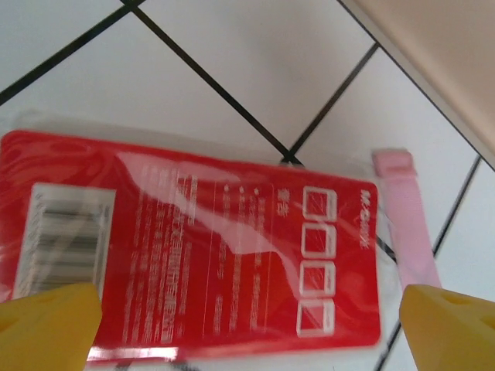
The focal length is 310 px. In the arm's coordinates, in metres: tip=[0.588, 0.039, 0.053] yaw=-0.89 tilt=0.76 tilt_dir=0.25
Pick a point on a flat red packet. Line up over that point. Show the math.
Flat red packet: at (201, 247)
Where the gripper would land: (224, 289)
Error right in the picture ≈ -0.009 m
Error up in the picture ≈ 0.015 m
Picture right, in the arm's axes = (cos(yaw), sin(yaw)) = (cos(-0.89), sin(-0.89)) = (0.629, -0.777)
Picture up, in the arm's axes = (-sin(yaw), cos(yaw)) = (0.777, 0.629)
Move = error right · picture right + error up · picture up = -0.009 · (0.629, -0.777) + 0.015 · (0.777, 0.629) = (0.006, 0.016) m
Goal = tip + move = (0.588, 0.039) + (0.006, 0.016) = (0.594, 0.055) m
Distance to move = √(0.006² + 0.016²) = 0.017 m
Already lined up (within 0.02 m)? 0.017 < 0.02, so yes
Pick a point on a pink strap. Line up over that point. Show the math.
Pink strap: at (406, 224)
Where the gripper would land: (224, 289)
Error right in the picture ≈ 0.104 m
Error up in the picture ≈ 0.028 m
Picture right, in the arm's axes = (cos(yaw), sin(yaw)) = (cos(-0.89), sin(-0.89)) = (0.629, -0.777)
Picture up, in the arm's axes = (-sin(yaw), cos(yaw)) = (0.777, 0.629)
Move = error right · picture right + error up · picture up = 0.104 · (0.629, -0.777) + 0.028 · (0.777, 0.629) = (0.087, -0.063) m
Goal = tip + move = (0.588, 0.039) + (0.087, -0.063) = (0.675, -0.024) m
Distance to move = √(0.087² + (-0.063)²) = 0.107 m
Already lined up (within 0.02 m)? 0.107 ≥ 0.02, so no
